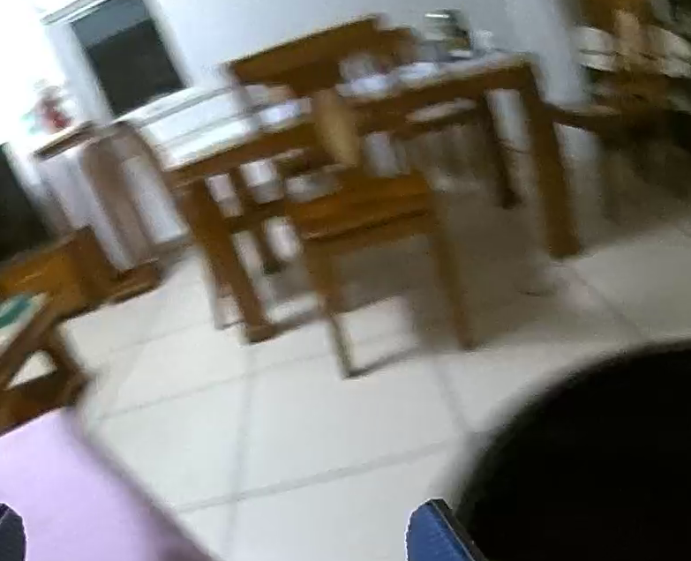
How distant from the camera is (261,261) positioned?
2.795 metres

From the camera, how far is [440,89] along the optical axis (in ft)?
5.664

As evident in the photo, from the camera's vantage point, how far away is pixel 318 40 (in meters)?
1.287

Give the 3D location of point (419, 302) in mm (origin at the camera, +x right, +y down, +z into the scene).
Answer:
(280, 78, 2060)

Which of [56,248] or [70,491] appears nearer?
[70,491]

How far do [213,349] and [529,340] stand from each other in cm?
126.4

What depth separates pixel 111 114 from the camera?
3419 mm

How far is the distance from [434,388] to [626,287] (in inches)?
32.17

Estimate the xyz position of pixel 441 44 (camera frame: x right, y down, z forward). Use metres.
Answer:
(0.471, -1.041, 2.258)

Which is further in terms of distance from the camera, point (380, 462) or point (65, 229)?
point (65, 229)

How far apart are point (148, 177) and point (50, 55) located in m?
1.136

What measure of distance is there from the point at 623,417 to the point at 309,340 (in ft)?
5.874

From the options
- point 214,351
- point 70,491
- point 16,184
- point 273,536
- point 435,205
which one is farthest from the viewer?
point 16,184

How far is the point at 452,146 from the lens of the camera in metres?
3.488

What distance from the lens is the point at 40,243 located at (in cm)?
322.2

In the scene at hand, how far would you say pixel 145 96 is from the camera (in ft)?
11.151

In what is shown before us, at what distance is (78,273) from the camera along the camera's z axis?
319.3 cm
